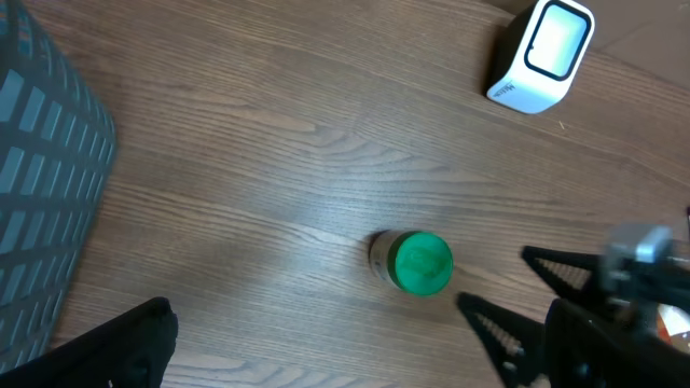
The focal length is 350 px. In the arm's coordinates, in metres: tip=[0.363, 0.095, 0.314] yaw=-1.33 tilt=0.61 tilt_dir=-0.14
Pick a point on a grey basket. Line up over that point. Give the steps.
Grey basket: pixel (56, 120)
Going straight down, the gripper lands at: (274, 251)
Gap right in the image ~ -0.152 m
Gap up in the image ~ 0.093 m
Image right, in the arm's axes = (cos(yaw), sin(yaw)) = (cos(-1.33), sin(-1.33)) = (0.238, -0.971)
Image up, in the arm's axes = (-sin(yaw), cos(yaw)) = (0.971, 0.238)
Move = gap right * image right + gap up * image up = -0.152 * (0.238, -0.971) + 0.093 * (0.971, 0.238) = (0.054, 0.170) m
Target = tip + move = (0.363, 0.095) + (0.054, 0.170) = (0.417, 0.265) m
Length of the move = sqrt(0.054**2 + 0.170**2) = 0.178 m
Lined up to begin with (within 0.02 m)? 0.178 >= 0.02, so no
